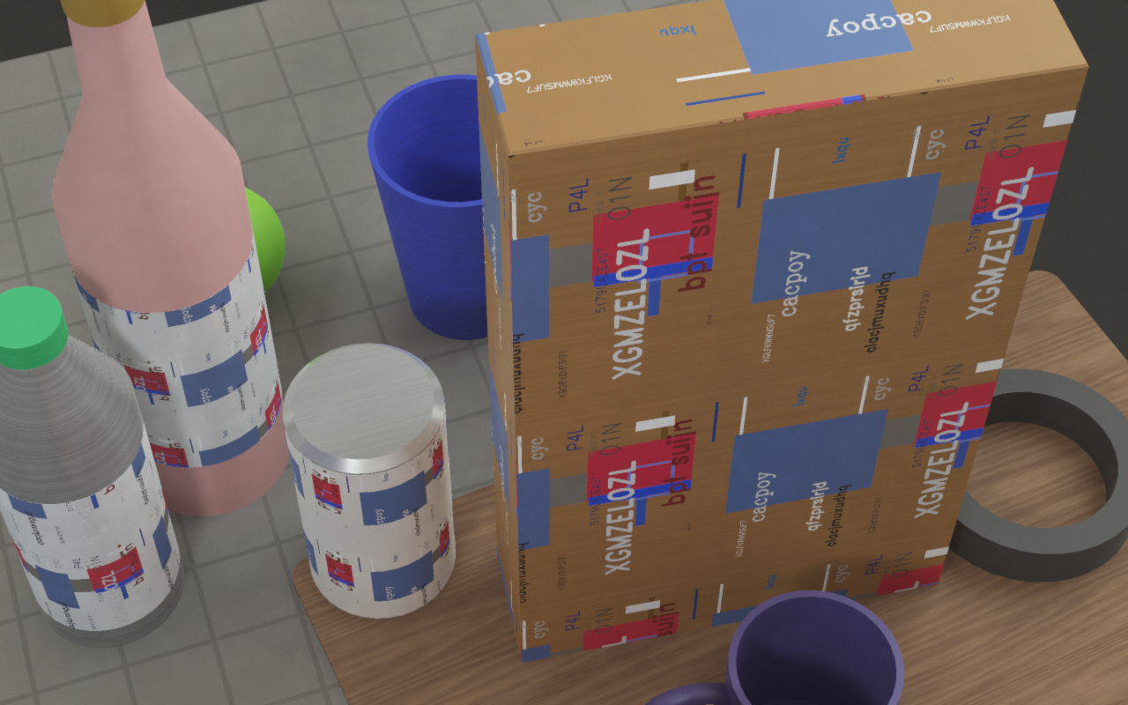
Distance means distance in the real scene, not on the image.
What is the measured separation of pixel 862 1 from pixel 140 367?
0.349 meters

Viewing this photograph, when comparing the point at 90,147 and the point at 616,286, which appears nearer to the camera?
the point at 616,286

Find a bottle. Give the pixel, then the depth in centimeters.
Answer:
(80, 481), 78.3 centimeters

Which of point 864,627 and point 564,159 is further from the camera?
point 864,627

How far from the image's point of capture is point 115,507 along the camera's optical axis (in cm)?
80.7

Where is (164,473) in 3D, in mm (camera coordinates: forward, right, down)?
(899, -181, 55)

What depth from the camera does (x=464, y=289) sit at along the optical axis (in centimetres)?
94.8

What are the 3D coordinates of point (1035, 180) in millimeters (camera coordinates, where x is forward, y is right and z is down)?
(684, 162, -59)

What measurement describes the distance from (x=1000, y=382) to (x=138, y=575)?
0.406 m

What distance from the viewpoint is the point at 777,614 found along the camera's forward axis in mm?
796

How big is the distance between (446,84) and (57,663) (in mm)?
319

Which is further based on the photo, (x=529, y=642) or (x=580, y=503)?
(x=529, y=642)

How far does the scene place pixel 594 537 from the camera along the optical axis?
80.4 centimetres

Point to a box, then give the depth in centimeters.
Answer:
(752,295), 70.1 centimeters

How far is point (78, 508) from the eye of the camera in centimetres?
79.5

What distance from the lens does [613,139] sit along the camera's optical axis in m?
0.623

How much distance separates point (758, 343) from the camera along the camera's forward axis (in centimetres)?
72.4

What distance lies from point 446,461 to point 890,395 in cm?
18.9

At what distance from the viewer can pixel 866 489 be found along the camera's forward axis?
0.820 meters
